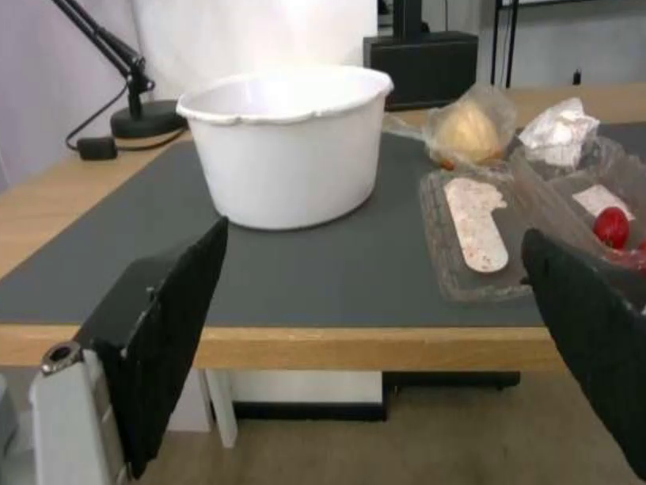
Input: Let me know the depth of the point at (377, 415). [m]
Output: Roughly 1.237 metres.
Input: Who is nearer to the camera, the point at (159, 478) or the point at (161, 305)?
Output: The point at (161, 305).
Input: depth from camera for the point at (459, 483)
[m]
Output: Roughly 1.046 metres.
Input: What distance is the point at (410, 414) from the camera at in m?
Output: Roughly 1.236 metres.
